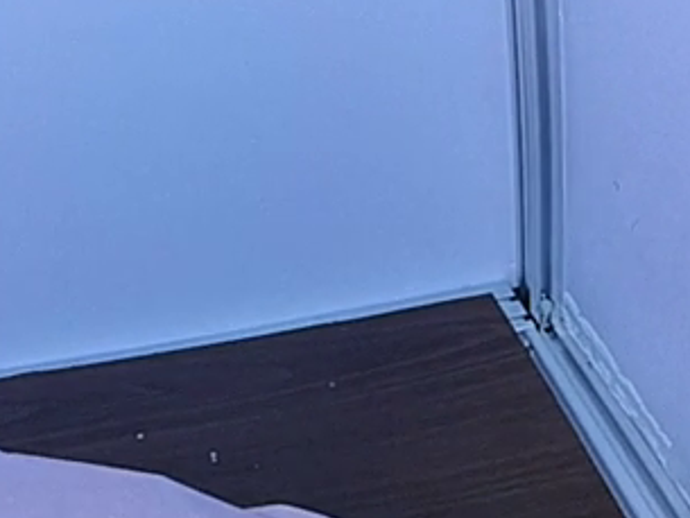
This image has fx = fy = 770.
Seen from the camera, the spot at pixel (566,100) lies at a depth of 51.9 cm.
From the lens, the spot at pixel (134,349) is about 58.2 cm away.
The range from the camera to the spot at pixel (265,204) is 56.4 cm.
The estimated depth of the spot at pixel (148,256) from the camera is 56.8 cm.
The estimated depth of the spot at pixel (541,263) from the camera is 59.4 cm.
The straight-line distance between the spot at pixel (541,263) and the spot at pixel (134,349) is 32.6 cm.
